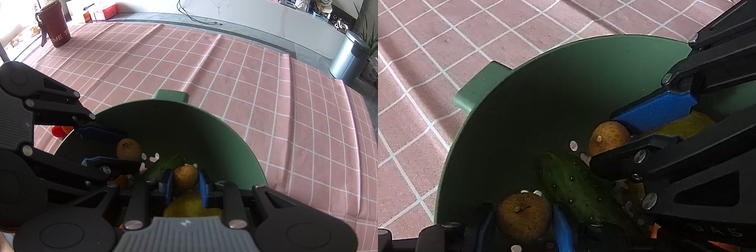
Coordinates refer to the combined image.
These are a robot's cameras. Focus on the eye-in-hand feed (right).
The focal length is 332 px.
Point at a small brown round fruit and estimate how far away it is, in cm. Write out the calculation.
Pixel: (524, 217)
Opposite edges: (524, 193), (524, 244)
Size in the image = 244 - 193 = 51 px
Real size ≈ 2.4 cm
Depth = focal length × real size / size in the image = 332 × 2.4 / 51 = 15.6 cm
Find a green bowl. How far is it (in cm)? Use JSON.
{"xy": [565, 84], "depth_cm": 18.9}
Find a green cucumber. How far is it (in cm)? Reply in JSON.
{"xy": [574, 186], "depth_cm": 18.2}
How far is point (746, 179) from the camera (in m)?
0.076
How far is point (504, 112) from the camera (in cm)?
17.1
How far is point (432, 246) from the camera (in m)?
0.088
